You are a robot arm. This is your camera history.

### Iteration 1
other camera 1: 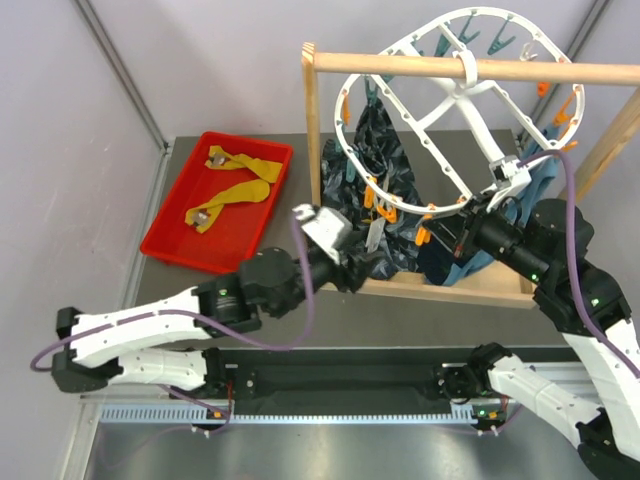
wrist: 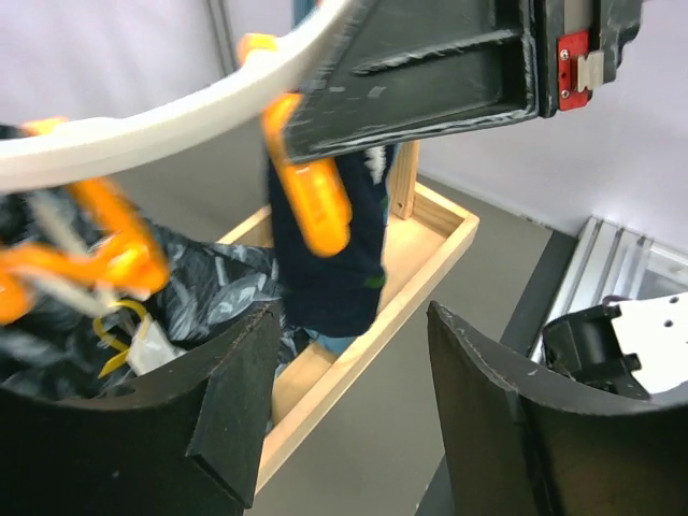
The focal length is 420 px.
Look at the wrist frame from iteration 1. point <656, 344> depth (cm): 32.3

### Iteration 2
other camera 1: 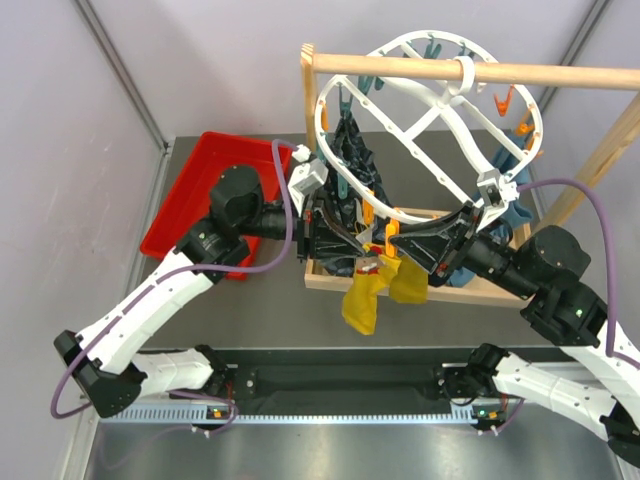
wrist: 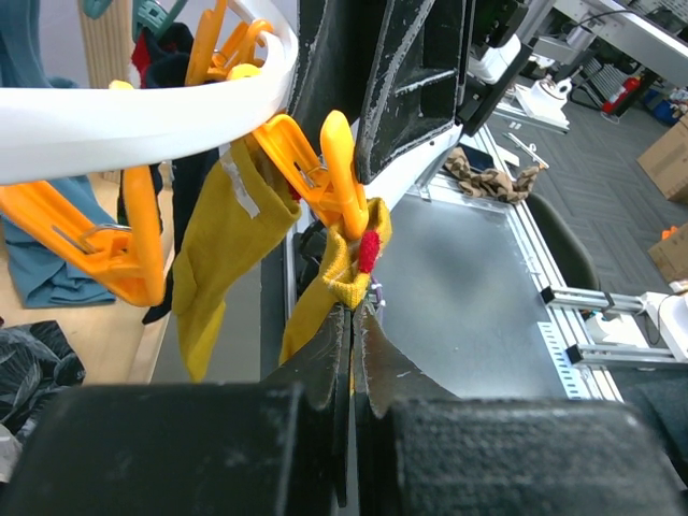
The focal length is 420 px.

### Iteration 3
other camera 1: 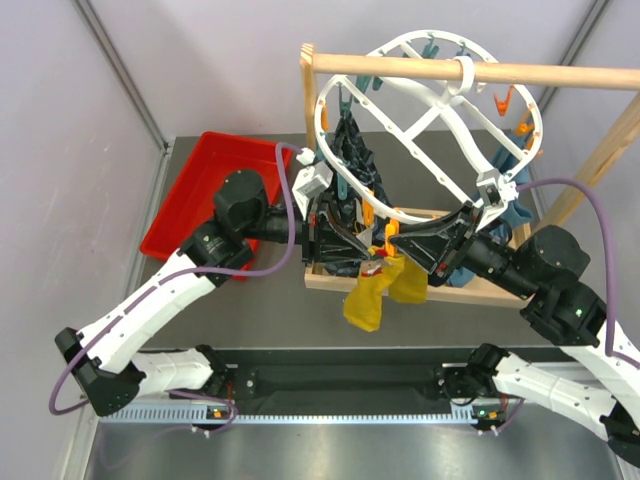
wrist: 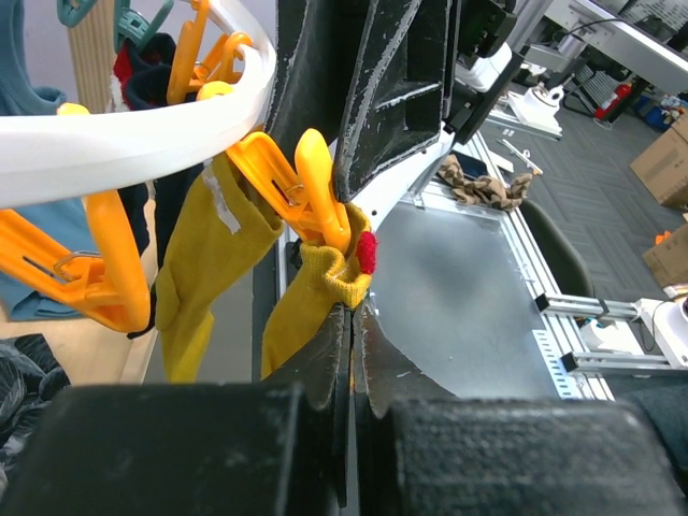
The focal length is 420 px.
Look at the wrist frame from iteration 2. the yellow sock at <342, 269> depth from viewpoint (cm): 15.2
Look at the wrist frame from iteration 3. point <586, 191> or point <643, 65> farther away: point <586, 191>
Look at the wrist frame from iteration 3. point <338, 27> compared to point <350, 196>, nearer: point <350, 196>
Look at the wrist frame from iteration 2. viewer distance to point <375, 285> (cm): 68.3
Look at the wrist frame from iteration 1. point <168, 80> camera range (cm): 77.8
